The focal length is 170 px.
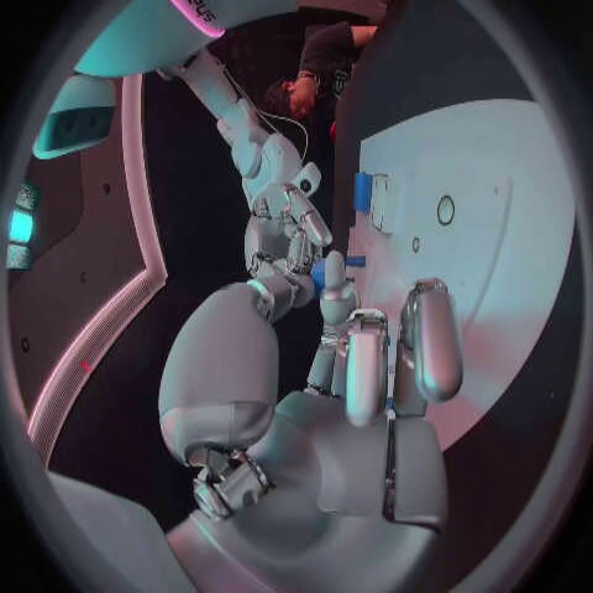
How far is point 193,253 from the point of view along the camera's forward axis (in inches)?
45.58

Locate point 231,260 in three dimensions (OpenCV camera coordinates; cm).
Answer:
(-49.1, -22.2, 113.7)

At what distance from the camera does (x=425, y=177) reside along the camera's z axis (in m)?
0.125

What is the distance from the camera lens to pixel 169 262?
1.236 meters

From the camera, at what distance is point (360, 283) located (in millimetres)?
332

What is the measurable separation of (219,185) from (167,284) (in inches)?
34.67

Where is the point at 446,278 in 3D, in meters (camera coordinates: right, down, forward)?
(0.129, -0.014, 0.112)

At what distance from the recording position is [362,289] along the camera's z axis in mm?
320

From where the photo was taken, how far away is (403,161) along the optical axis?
0.161 metres

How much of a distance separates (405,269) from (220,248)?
3.905ft

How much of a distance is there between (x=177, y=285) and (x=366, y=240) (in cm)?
146.0

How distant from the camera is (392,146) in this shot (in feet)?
0.589

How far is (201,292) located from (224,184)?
64.2cm

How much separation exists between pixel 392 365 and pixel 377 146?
0.936 feet

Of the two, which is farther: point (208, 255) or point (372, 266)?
point (208, 255)

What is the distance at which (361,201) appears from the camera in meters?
0.272

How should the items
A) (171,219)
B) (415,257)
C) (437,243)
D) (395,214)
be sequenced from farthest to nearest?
(171,219)
(395,214)
(415,257)
(437,243)

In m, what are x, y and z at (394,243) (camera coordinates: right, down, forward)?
(0.134, -0.061, 0.207)

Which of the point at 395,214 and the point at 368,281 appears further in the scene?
the point at 368,281

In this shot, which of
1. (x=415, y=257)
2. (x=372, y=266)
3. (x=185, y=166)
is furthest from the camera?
(x=185, y=166)

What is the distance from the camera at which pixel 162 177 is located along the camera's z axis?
0.876 m

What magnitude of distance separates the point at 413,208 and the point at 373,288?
0.460 ft

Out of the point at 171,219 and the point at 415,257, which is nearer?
the point at 415,257
